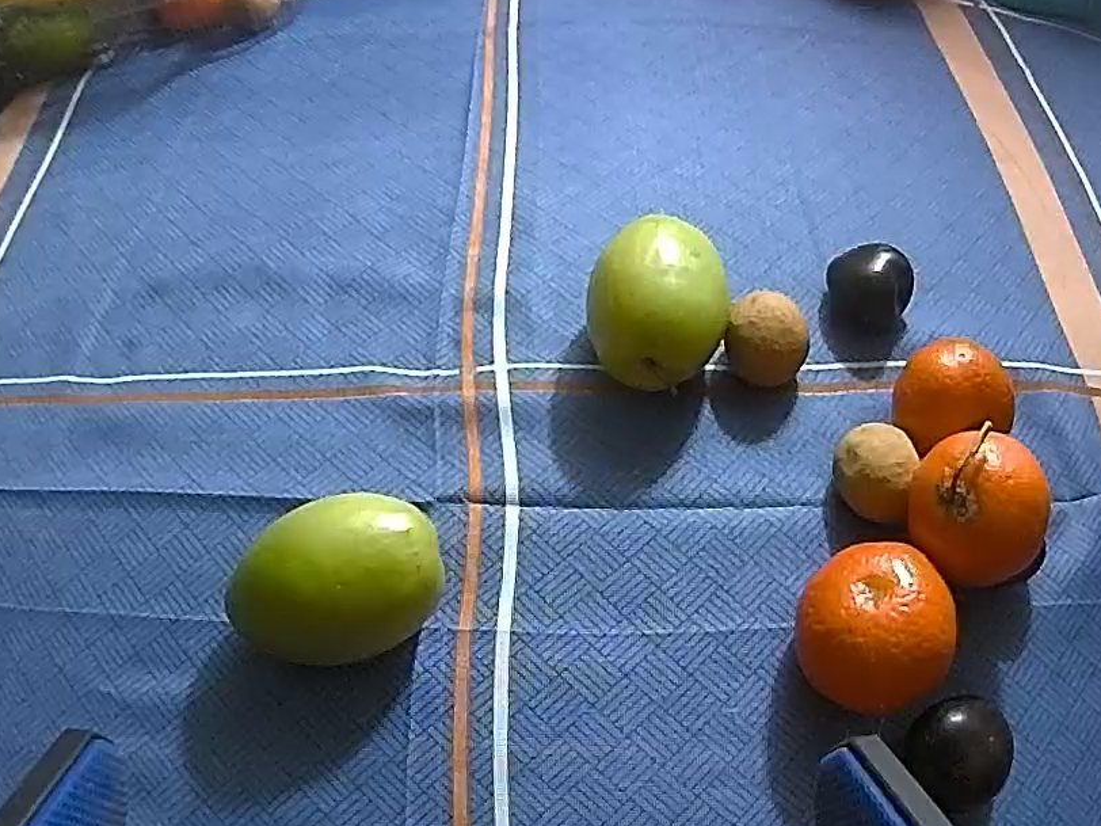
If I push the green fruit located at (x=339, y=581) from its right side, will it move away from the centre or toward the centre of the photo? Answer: Away from the centre.
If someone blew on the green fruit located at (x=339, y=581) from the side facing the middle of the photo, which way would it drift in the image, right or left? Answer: Left.
